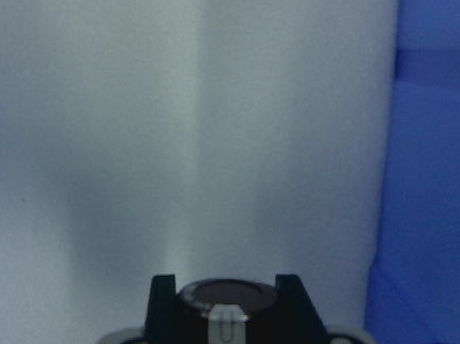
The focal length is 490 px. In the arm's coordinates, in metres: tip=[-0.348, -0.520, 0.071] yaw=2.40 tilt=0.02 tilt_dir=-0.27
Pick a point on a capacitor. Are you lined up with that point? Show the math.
Capacitor: at (227, 324)
Going straight down, the gripper lands at: (226, 305)
Offset right in the picture ≈ -0.001 m
Offset up in the picture ≈ 0.013 m, after correcting for the viewing angle (in raw pixels, the point is below the landing spot)
Picture right, in the arm's axes = (cos(yaw), sin(yaw)) = (cos(2.40), sin(2.40)) = (-0.737, 0.675)
Picture up, in the arm's axes = (-sin(yaw), cos(yaw)) = (-0.675, -0.737)
Move = offset right × picture right + offset up × picture up = -0.001 × (-0.737, 0.675) + 0.013 × (-0.675, -0.737) = (-0.008, -0.010) m
New position = tip + move = (-0.348, -0.520) + (-0.008, -0.010) = (-0.356, -0.530) m
Distance to move = √((-0.008)² + (-0.010)²) = 0.013 m
Lined up (within 0.02 m)? 0.013 < 0.02, so yes
